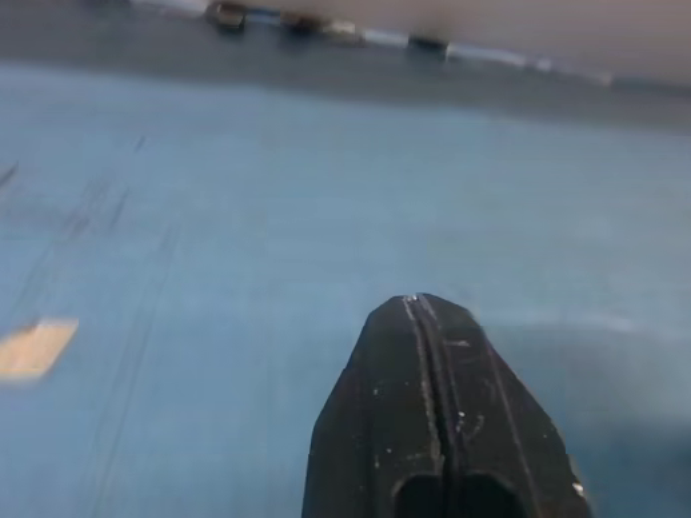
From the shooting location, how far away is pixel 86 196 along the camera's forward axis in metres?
0.255

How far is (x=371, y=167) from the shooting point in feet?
1.035

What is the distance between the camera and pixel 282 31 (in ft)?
1.942

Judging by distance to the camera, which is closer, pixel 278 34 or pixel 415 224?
pixel 415 224

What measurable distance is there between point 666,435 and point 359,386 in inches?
5.59

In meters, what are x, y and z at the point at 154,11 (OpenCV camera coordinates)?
(-0.205, -0.267, 0.568)

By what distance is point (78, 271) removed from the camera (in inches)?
8.13

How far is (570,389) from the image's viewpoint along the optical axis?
0.177m

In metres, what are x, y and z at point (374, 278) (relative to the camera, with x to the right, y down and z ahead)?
(0.013, 0.008, 0.220)

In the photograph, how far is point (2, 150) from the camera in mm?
288

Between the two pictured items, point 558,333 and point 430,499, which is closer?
point 430,499

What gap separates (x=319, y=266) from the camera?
8.83 inches

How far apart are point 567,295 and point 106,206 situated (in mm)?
214

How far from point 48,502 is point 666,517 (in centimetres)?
16.2

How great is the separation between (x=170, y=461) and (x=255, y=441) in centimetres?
2.3

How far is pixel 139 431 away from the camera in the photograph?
0.148m

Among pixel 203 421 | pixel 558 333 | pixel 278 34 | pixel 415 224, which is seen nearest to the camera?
pixel 203 421

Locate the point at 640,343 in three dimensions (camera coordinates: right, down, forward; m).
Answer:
(0.116, 0.033, 0.202)

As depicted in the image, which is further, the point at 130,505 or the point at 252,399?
the point at 252,399

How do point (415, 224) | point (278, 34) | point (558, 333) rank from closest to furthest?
point (558, 333) → point (415, 224) → point (278, 34)

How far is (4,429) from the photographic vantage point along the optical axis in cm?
14.5

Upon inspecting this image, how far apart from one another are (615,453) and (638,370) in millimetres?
45

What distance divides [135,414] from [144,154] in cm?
18.8
